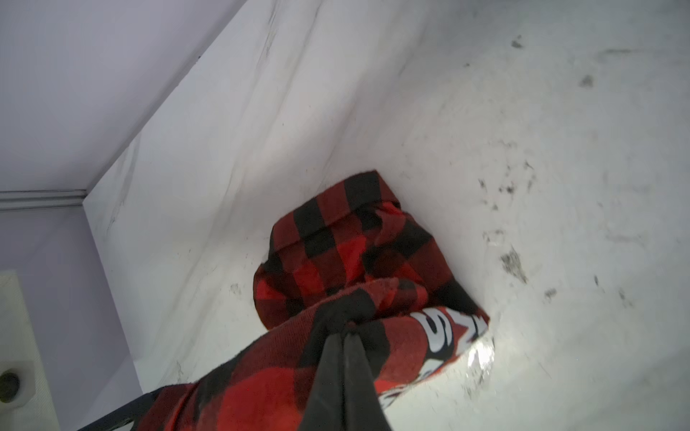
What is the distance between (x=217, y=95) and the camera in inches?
13.45

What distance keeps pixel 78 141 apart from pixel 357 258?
0.558 m

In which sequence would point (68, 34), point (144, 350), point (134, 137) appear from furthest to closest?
point (144, 350) > point (134, 137) > point (68, 34)

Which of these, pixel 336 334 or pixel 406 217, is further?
pixel 406 217

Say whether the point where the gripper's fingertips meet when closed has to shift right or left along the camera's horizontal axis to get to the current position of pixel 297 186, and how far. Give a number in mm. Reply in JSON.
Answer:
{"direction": "left", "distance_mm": 53}

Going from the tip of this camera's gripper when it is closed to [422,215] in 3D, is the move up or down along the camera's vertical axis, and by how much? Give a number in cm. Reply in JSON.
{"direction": "up", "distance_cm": 4.5}

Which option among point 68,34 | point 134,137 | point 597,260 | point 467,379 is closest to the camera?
point 597,260

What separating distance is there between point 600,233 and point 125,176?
684mm

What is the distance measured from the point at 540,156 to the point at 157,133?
526 mm

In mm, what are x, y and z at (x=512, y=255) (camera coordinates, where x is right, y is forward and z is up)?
(149, 211, -38)

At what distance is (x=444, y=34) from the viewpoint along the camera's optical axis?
21.6 cm

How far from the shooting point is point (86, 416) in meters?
0.484

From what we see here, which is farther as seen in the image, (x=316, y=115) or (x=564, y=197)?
(x=316, y=115)

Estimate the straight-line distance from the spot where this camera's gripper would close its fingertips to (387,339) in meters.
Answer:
0.020

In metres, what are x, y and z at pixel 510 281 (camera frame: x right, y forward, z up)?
(0.149, 0.213, -0.059)

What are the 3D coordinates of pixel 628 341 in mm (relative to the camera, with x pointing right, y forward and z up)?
(218, 184, -94)

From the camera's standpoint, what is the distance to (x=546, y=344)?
0.206m

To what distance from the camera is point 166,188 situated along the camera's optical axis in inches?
16.38

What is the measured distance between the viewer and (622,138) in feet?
0.573

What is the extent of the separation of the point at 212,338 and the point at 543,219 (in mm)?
472

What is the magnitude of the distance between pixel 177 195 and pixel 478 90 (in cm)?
44.4

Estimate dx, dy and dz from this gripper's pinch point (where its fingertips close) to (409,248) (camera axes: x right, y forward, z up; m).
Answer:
(0.067, 0.142, 0.015)

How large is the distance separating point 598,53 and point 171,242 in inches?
22.40

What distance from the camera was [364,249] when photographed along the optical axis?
24.9 cm

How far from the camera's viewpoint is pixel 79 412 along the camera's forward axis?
48.1 centimetres

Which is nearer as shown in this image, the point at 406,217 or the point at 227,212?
the point at 406,217

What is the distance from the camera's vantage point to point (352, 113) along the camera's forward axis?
0.259 metres
